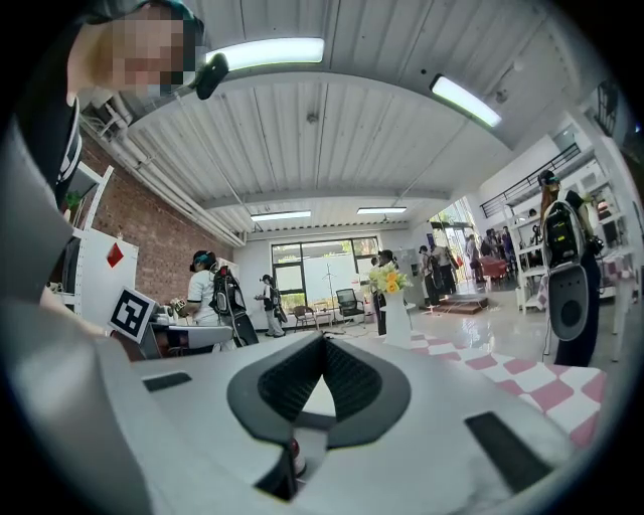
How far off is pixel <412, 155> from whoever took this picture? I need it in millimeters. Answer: 2113 mm
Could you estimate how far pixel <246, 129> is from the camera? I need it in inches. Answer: 56.8 in
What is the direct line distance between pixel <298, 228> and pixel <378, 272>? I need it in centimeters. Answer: 428.4 cm
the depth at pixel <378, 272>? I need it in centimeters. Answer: 59.3 cm
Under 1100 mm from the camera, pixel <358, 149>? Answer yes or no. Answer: no
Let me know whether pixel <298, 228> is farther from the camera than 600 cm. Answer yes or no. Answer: no
